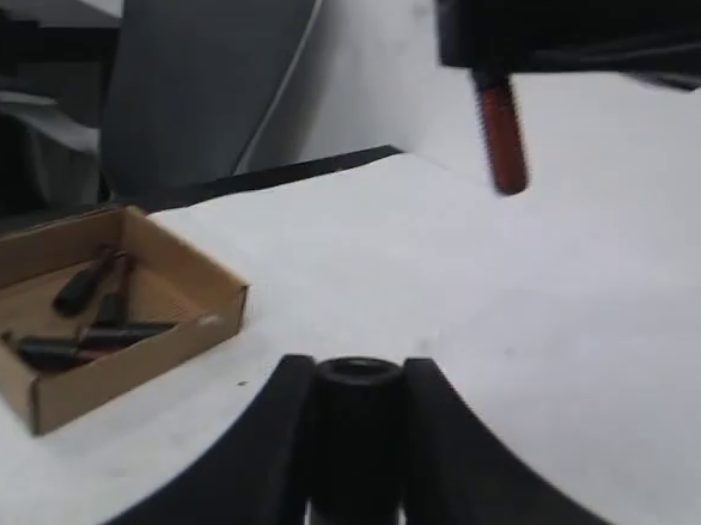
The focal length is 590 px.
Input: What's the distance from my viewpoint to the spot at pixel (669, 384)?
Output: 47.4 cm
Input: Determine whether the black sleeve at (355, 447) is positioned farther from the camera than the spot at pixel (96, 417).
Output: no
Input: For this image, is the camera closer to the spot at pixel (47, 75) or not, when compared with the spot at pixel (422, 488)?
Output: no
